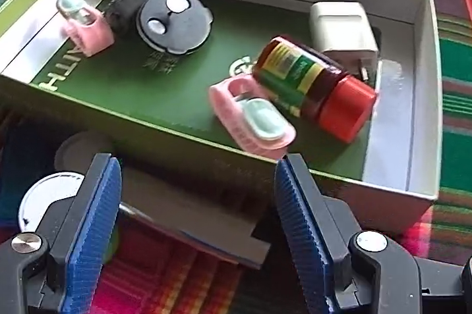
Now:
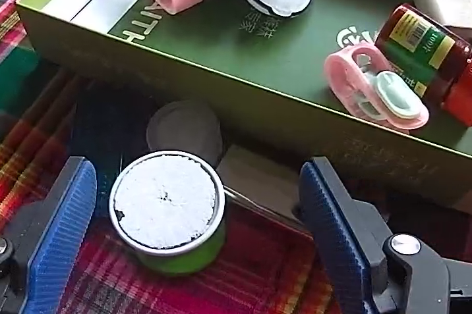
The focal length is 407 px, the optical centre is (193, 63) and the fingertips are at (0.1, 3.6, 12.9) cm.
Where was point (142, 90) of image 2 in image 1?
[55, 125]
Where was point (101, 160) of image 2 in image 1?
[22, 182]
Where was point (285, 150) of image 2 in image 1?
[171, 170]
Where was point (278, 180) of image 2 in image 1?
[168, 195]
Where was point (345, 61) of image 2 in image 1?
[221, 92]
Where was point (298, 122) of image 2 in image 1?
[174, 147]
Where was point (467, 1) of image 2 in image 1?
[358, 24]
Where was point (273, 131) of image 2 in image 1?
[158, 155]
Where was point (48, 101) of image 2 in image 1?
out of view
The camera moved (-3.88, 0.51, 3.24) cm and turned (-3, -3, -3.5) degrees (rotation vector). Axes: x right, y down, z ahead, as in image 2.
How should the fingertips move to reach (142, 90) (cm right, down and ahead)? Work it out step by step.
In image 1: (55, 125)
Lens distortion: too large to triangulate
Estimated depth ≈ 16.8 cm
Right of the camera = (x − centre x) × depth / focal length = (142 − 193) × 16.8 / 407 = -2.1 cm
Down from the camera = (y − centre y) × depth / focal length = (90 − 63) × 16.8 / 407 = 1.1 cm
From the fingertips = (right, down, depth) − fingertips = (-2.1, 1.1, 16.8) − (0.1, 3.6, 12.9) = (-2.2, -2.5, 3.9) cm
Between the fingers? no
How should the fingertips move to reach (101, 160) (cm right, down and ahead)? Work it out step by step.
In image 1: (22, 182)
Lens distortion: too large to triangulate
Estimated depth ≈ 14.6 cm
Right of the camera ≈ -3.5 cm
Down from the camera ≈ 3.6 cm
From the fingertips = (right, down, depth) − fingertips = (-3.5, 3.6, 14.6) − (0.1, 3.6, 12.9) = (-3.6, 0.0, 1.7) cm
Between the fingers? no
